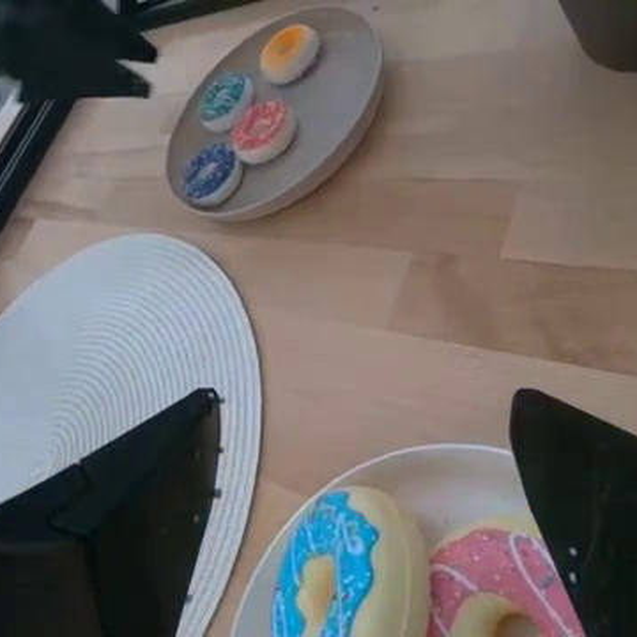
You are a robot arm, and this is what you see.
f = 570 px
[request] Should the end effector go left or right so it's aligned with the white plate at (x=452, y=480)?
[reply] Right
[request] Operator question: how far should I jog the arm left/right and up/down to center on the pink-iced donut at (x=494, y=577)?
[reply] 48 mm to the right, 99 mm down
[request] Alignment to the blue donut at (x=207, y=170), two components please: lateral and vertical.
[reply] 99 mm to the left, 10 mm up
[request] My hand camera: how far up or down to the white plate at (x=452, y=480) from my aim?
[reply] 91 mm down
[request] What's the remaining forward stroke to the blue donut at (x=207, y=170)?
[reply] 337 mm
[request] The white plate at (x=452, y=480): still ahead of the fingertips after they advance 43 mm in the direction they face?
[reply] Yes
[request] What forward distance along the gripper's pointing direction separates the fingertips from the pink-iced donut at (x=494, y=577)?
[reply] 59 mm
